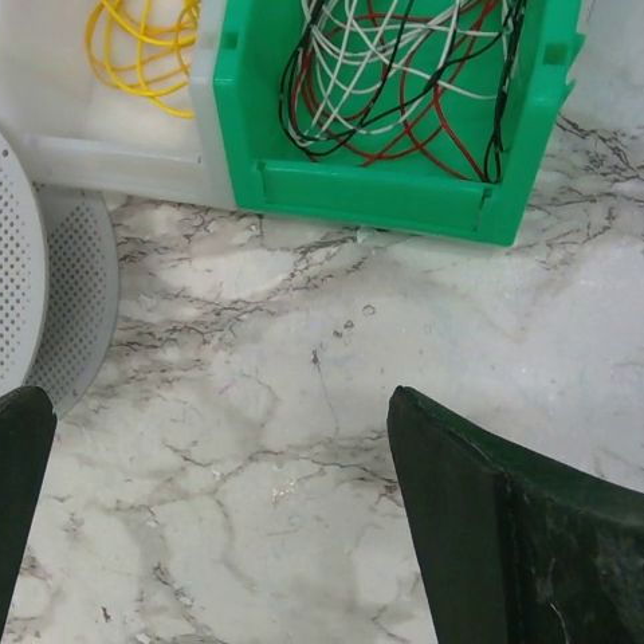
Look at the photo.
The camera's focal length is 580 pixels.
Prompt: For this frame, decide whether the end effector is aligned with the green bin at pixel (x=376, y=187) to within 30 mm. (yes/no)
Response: no

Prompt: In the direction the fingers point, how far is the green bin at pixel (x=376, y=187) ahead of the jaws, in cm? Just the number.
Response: 11.2

